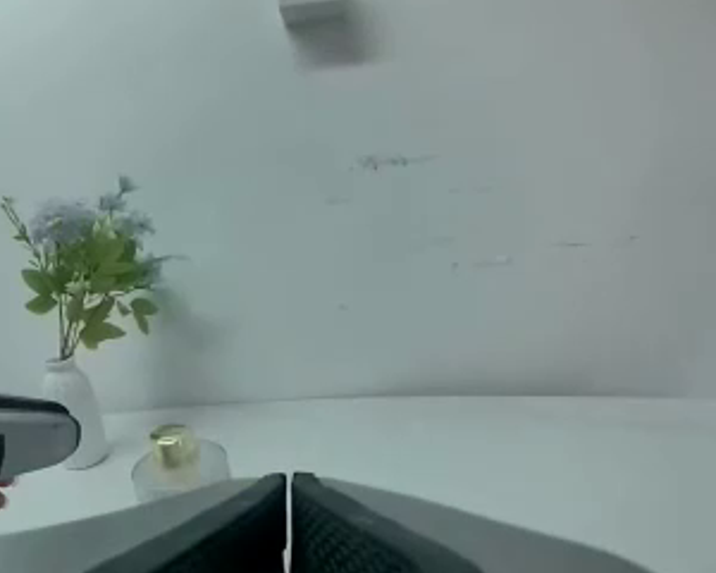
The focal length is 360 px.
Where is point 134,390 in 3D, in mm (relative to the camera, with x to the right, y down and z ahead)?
(-337, 161, 474)

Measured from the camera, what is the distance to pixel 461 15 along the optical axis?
1.427 feet

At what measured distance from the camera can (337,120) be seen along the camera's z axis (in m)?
0.45

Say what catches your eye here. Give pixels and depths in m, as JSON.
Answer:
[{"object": "container", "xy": [170, 457], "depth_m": 0.186}]

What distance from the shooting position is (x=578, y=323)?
0.48 metres

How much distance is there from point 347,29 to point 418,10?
0.340ft

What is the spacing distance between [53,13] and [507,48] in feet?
2.43

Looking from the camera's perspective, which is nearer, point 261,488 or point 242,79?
point 261,488

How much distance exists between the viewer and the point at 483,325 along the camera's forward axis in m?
0.48

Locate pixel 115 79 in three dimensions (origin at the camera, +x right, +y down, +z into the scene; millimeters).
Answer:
(-353, -319, 426)

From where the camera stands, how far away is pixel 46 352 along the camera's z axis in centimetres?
46.4

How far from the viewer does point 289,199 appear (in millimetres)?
455

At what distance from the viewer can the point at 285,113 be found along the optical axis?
443mm

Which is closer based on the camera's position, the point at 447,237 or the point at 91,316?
the point at 91,316

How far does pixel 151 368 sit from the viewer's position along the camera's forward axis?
1.547ft

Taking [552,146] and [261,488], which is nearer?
[261,488]

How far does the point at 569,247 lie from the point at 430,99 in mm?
269

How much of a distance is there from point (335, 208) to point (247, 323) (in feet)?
0.63
